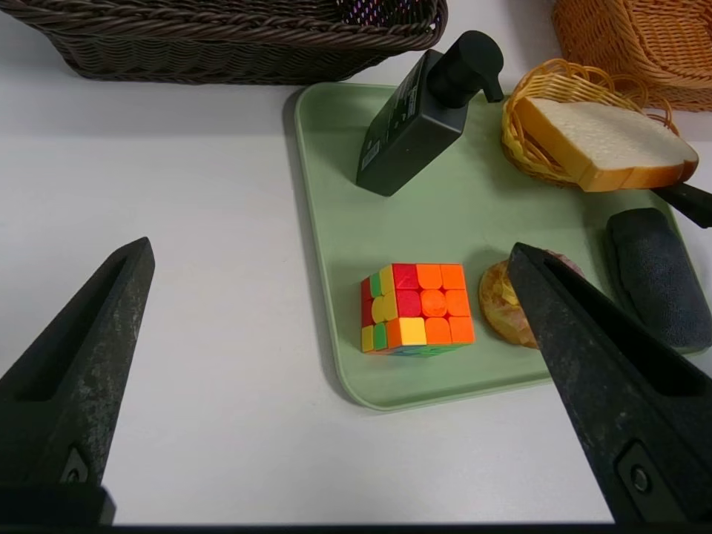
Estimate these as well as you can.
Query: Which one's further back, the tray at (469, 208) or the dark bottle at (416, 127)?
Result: It would be the tray.
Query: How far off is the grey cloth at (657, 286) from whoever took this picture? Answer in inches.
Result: I'd say 15.6 inches.
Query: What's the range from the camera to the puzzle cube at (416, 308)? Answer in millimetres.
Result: The camera is 310 millimetres from the puzzle cube at (416, 308).
